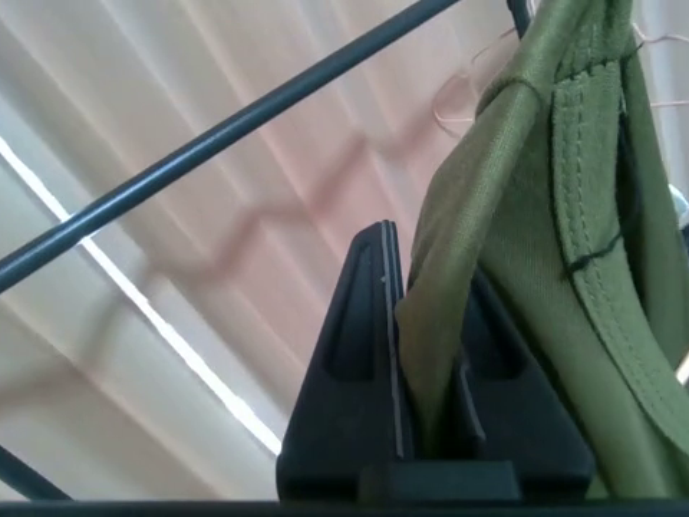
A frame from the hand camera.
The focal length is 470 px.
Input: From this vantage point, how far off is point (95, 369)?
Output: Maybe 627mm.
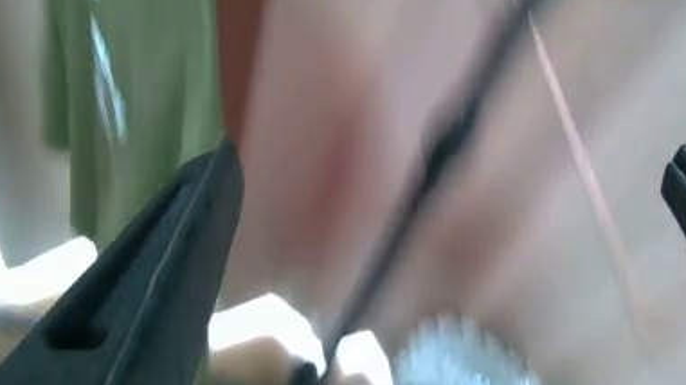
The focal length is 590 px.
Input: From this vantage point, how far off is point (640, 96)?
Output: Maybe 643mm.
